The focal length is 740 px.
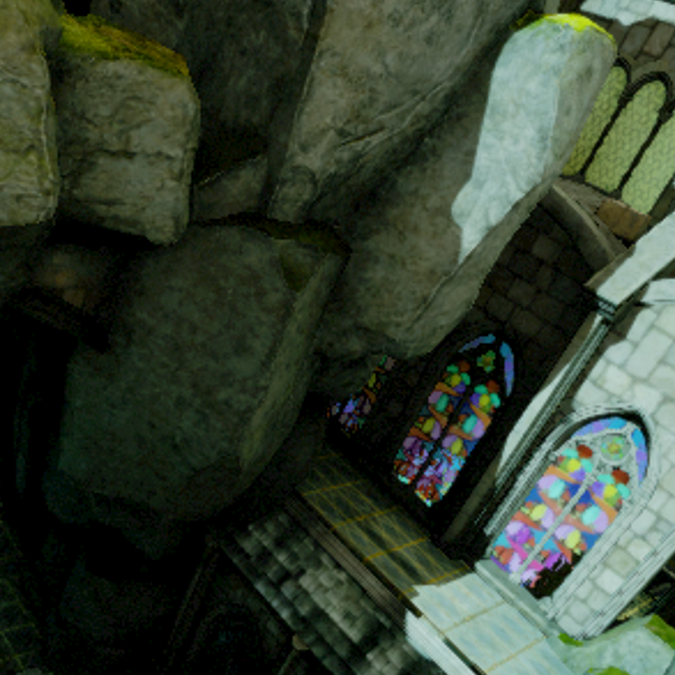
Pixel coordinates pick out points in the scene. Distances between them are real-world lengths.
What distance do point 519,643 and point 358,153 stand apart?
32.4ft

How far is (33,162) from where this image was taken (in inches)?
342

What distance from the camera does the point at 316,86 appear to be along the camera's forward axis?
11.5 meters

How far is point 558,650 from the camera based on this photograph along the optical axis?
14893 millimetres

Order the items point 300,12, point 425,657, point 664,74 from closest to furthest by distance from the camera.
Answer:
point 300,12 → point 425,657 → point 664,74

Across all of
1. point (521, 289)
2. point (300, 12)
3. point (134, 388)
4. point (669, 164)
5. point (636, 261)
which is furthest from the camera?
point (669, 164)

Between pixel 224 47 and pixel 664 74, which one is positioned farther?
pixel 664 74

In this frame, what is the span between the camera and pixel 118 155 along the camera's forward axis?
34.0ft

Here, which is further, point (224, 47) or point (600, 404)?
point (600, 404)

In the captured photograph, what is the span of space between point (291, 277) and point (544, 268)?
6.18m

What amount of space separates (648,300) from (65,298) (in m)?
10.2

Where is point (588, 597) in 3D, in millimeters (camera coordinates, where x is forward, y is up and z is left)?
(15063, -5354, -4970)

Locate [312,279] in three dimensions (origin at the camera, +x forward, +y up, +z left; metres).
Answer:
(12.02, 0.79, 0.49)

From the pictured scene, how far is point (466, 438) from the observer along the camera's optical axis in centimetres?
3850

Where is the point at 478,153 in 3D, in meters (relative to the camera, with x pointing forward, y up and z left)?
(12.24, 2.56, -1.95)

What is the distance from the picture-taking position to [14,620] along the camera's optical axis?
18.4 meters

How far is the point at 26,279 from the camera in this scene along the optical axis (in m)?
10.8

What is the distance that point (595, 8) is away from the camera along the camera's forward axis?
19071mm

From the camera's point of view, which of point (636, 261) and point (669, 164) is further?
point (669, 164)

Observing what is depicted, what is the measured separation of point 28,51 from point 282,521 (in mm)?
10779

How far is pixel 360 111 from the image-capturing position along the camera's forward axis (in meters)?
11.7

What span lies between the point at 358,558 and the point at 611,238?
7912 mm

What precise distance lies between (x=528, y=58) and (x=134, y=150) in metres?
5.70
